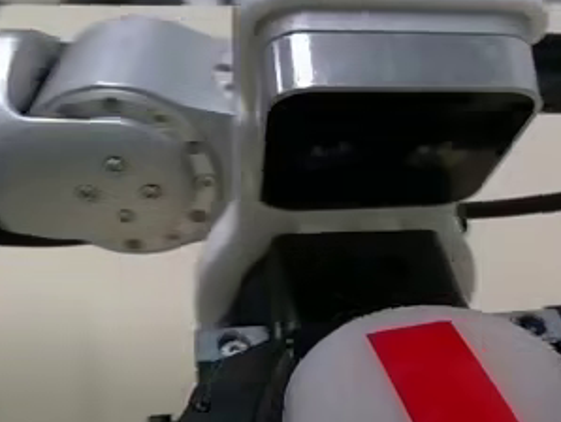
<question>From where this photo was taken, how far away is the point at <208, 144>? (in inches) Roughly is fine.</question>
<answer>approx. 8 in</answer>
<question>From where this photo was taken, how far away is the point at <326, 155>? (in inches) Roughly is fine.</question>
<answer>approx. 5 in</answer>
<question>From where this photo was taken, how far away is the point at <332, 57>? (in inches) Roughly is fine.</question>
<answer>approx. 4 in</answer>
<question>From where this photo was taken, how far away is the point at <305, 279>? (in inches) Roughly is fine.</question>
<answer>approx. 6 in</answer>
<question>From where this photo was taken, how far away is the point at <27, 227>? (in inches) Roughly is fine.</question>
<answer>approx. 8 in</answer>
